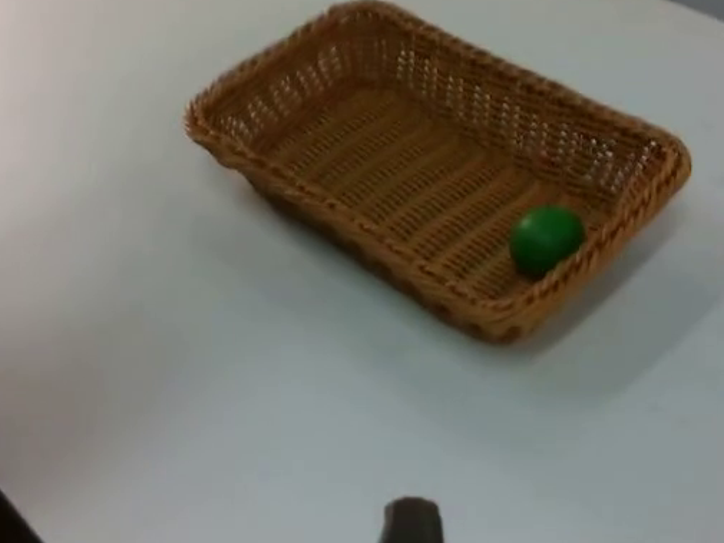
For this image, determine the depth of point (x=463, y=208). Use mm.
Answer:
~582 mm
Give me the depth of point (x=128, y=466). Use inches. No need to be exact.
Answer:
~18 in
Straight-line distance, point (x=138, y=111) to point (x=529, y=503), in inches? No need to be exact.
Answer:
~17 in
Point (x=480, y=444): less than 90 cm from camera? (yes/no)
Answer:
yes
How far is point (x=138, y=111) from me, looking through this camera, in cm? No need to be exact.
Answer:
~69 cm
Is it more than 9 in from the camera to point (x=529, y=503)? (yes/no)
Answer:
yes
